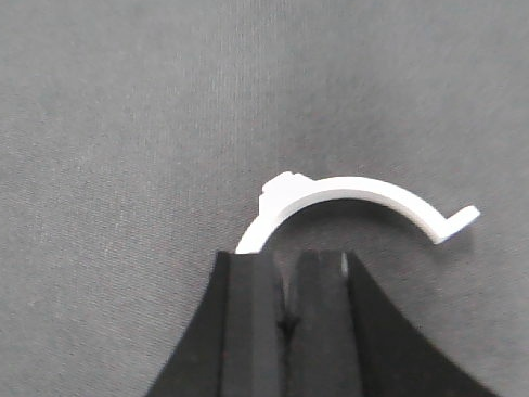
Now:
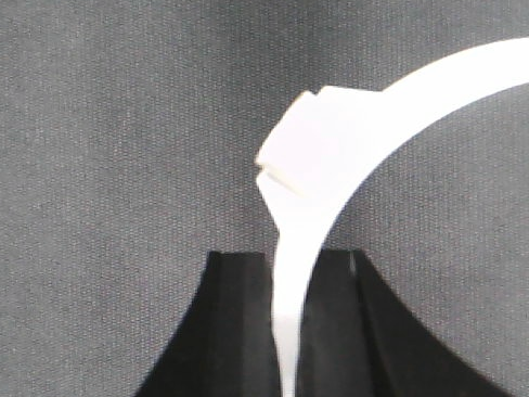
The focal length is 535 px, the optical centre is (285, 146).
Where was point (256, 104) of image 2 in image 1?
[230, 205]
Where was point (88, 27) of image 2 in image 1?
[93, 148]
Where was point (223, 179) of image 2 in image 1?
[198, 275]
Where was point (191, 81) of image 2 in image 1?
[175, 188]
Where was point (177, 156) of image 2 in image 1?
[158, 255]
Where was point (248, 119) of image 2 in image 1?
[223, 219]
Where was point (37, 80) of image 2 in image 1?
[46, 194]
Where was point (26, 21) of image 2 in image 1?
[44, 146]
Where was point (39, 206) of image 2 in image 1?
[30, 307]
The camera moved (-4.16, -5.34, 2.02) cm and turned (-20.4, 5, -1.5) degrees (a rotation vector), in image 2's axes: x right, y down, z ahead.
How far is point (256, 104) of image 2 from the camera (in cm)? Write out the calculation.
Same point in image 1: (230, 205)
Lens distortion: small
With the camera's turn undone = (230, 205) rotated by (20.4, -5, 1.5) degrees = (181, 9)
Parallax in y = 9 - 104 = -95 px
Pixels from centre = 9 - 146 = -137 px
Depth = (focal length * move down - pixels from centre * move ahead) / parallax = (535 * (-5.34) - (-137) * 2.02) / (-95) = (-2856.9 - (-276.74)) / (-95) = -2580.16 / (-95) = 27.2 cm
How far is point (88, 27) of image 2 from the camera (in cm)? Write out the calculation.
Same point in image 1: (93, 148)
Lens distortion: small
With the camera's turn undone = (93, 148) rotated by (20.4, -5, 1.5) degrees = (25, -61)
Parallax in y = -61 - 27 = -88 px
Pixels from centre = -61 - 146 = -207 px
Depth = (focal length * move down - pixels from centre * move ahead) / parallax = (535 * (-5.34) - (-207) * 2.02) / (-88) = (-2856.9 - (-418.14)) / (-88) = -2438.76 / (-88) = 27.7 cm
